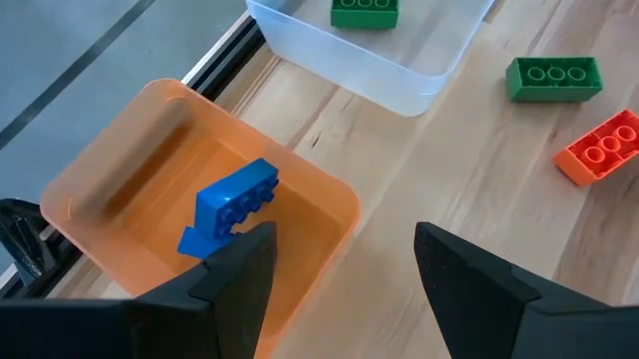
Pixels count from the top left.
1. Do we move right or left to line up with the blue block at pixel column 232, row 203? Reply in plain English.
Compared with the jaws, the blue block at pixel column 232, row 203 is off to the left.
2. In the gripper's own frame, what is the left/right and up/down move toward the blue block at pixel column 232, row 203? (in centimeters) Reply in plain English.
To line the gripper up with the blue block at pixel column 232, row 203 in its own frame, it should move 7.0cm to the left and 3.1cm down.
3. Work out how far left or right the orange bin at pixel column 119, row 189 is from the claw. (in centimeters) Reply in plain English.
The left-right offset of the orange bin at pixel column 119, row 189 with respect to the end effector is 18.0cm to the left.
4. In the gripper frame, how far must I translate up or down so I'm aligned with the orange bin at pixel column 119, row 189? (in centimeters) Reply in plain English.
The TCP, moving up or down in the gripper's frame to center on the orange bin at pixel column 119, row 189, needs to go 4.2cm down.
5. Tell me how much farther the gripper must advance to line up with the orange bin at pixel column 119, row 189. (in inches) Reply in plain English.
Counting only the direction the gripper points, the orange bin at pixel column 119, row 189 is ahead of the jaw tips by 6.0in.
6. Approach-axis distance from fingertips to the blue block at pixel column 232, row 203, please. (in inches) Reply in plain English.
The forward distance from the fingertips along the tool axis to the blue block at pixel column 232, row 203 is 3.9in.
